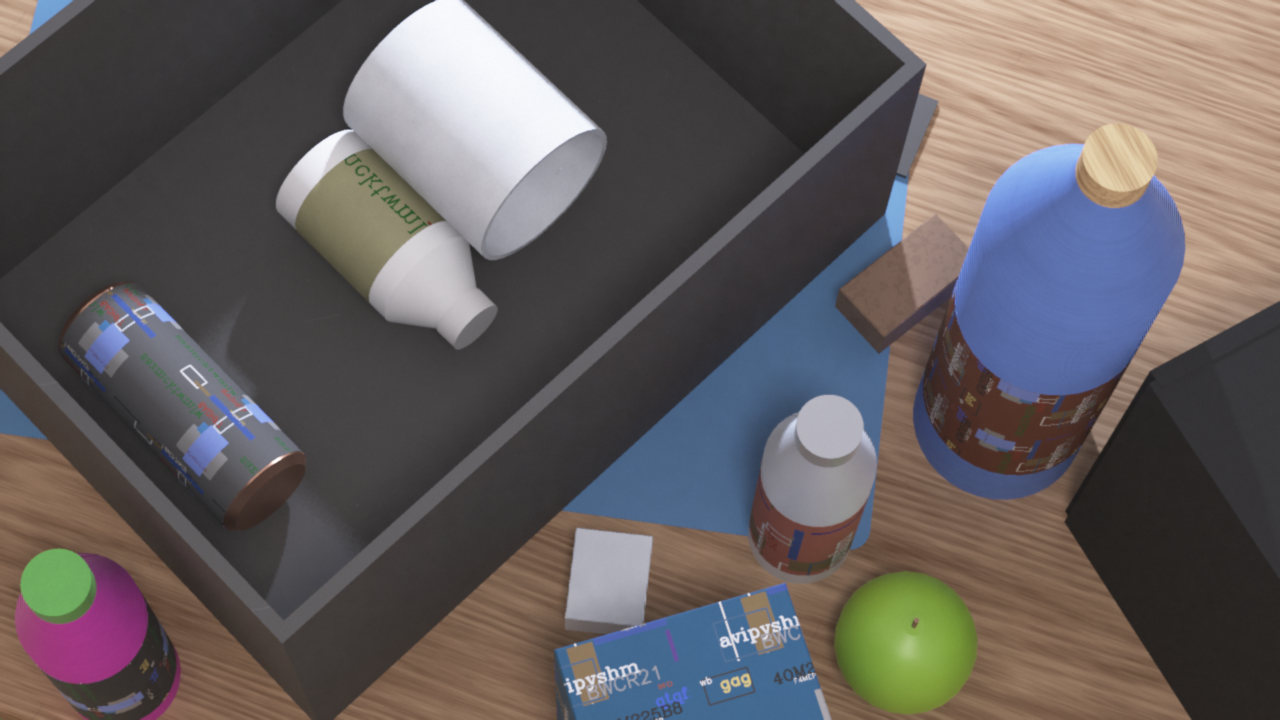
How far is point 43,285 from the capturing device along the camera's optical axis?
129.1 centimetres

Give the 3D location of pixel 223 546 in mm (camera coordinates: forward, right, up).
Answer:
(1243, -209, -93)

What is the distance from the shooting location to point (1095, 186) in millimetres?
989

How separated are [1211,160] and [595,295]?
341 millimetres

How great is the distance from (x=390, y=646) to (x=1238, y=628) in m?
0.40

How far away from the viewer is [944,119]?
134.1 centimetres

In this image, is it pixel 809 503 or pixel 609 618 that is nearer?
pixel 809 503

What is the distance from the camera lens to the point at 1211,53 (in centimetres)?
135.9

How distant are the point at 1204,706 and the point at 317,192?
50.6 cm

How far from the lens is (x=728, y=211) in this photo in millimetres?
1314

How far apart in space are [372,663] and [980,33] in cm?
48.2

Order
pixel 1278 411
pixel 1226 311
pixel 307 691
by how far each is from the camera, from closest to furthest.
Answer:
1. pixel 1278 411
2. pixel 307 691
3. pixel 1226 311

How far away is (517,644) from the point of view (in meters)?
1.23

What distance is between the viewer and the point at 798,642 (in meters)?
1.06

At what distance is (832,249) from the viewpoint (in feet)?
4.22

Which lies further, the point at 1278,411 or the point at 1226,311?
the point at 1226,311

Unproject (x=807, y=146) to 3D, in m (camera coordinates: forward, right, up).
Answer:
(1.318, 0.089, 0.113)
